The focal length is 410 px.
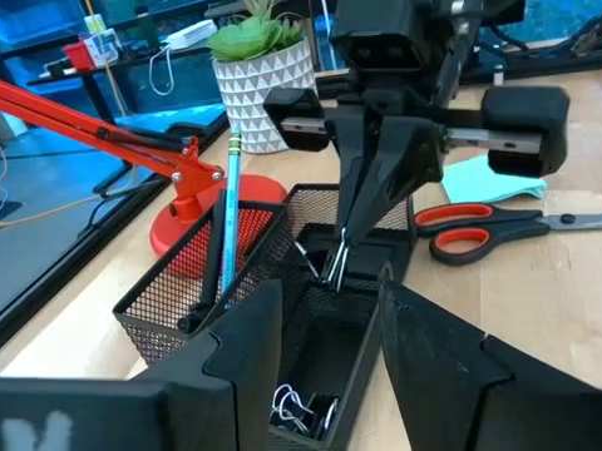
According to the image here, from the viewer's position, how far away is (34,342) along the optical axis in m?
0.333

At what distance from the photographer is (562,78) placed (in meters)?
0.565

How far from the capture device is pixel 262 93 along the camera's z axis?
1.678 feet

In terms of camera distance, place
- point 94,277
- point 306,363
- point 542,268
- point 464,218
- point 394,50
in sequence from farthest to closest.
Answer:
point 94,277, point 464,218, point 542,268, point 306,363, point 394,50

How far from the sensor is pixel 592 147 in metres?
0.410

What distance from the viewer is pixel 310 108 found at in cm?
29.5

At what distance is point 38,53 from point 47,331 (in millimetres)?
4032

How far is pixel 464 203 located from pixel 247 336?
1.083ft

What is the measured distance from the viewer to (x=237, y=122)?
1.806ft

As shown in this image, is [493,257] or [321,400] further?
[493,257]

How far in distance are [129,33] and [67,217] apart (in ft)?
3.984

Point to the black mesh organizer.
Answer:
(206, 295)

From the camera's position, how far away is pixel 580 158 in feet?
1.305

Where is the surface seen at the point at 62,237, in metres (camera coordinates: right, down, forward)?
(-1.422, 0.070, 2.334)

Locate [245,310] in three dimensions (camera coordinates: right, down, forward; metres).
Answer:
(-0.012, 0.018, 0.084)

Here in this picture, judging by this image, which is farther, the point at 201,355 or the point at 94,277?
the point at 94,277

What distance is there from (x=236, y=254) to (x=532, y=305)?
0.197 meters

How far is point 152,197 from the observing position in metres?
0.517
